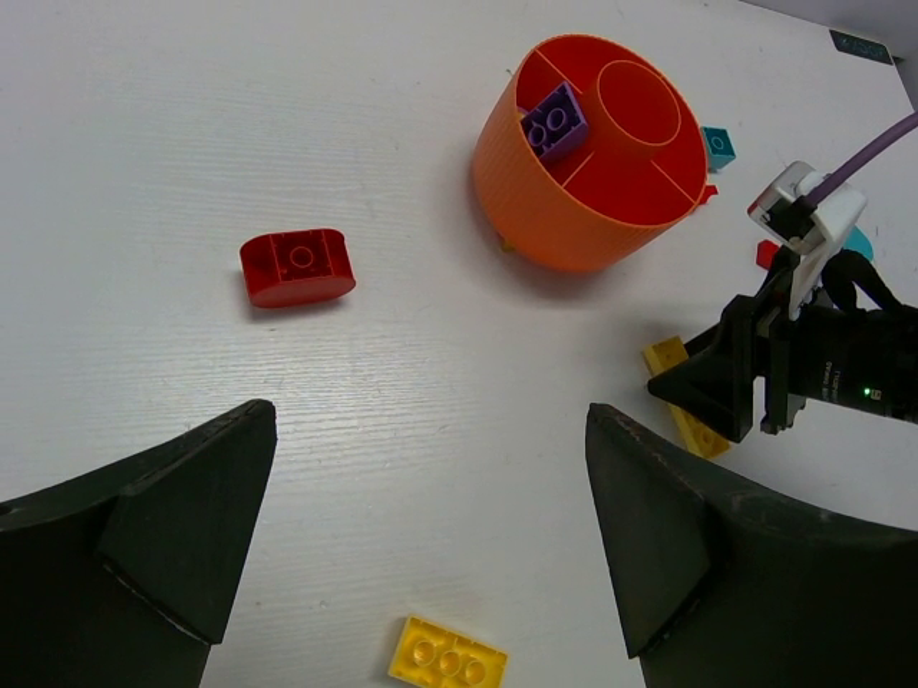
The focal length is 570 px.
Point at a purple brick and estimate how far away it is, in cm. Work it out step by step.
Location: (555, 128)
Edge pixels: (542, 100), (568, 153)
Span in the image = √((568 − 542)² + (153 − 100)²) = 59 px
Actual span ≈ 3.8 cm
Depth = focal length × actual span / span in the image = 570 × 3.8 / 59 = 36.7 cm
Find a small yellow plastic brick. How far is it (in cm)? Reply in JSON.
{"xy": [435, 658], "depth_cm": 30.5}
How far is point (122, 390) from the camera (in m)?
0.309
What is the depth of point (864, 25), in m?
0.708
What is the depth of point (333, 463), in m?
0.336
